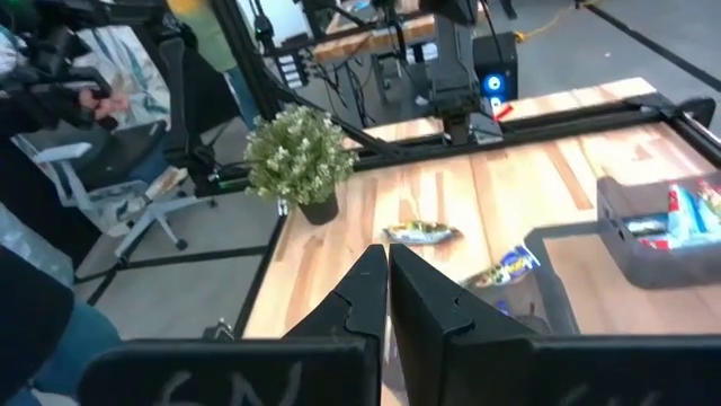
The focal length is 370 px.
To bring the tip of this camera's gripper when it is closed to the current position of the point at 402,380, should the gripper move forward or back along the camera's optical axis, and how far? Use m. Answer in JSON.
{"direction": "forward", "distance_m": 0.312}

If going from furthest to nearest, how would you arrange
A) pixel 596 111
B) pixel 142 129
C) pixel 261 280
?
pixel 142 129 > pixel 596 111 > pixel 261 280

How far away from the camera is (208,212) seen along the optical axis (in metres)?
2.43

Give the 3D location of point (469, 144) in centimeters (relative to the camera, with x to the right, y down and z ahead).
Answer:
(22.6, -11.0, 74.0)

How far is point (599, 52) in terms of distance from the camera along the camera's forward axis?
270.2cm

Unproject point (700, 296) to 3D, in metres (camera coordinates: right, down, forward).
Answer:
(0.393, 0.111, 0.416)

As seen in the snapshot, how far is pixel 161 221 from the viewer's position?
228.0cm

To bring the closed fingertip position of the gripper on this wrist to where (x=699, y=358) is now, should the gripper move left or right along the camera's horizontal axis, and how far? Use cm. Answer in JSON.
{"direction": "right", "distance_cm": 2.2}

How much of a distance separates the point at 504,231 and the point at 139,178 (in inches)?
76.35

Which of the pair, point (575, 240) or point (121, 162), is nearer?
point (575, 240)

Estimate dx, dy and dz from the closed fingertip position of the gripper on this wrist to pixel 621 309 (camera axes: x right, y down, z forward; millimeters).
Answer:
(301, 111, 319)

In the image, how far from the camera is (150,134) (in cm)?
211.4

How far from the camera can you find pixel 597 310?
434 mm

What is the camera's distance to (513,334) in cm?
5.9

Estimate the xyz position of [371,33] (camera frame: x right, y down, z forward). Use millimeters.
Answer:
(61, -732, 1612)

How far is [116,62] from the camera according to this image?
2.63 metres

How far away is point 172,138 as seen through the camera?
2.634 ft

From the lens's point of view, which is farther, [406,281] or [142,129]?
[142,129]

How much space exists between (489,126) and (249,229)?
1720 mm

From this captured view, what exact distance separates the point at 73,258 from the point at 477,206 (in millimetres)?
2625

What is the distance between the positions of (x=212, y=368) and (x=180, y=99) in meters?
0.87

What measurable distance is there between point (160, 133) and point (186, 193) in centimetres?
57.4

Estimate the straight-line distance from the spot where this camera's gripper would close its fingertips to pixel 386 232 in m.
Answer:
0.51

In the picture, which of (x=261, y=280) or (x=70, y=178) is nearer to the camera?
(x=261, y=280)

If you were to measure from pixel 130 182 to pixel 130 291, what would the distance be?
0.61 m

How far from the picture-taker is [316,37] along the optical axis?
178.5cm

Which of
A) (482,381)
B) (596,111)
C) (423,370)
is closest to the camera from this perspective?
(482,381)
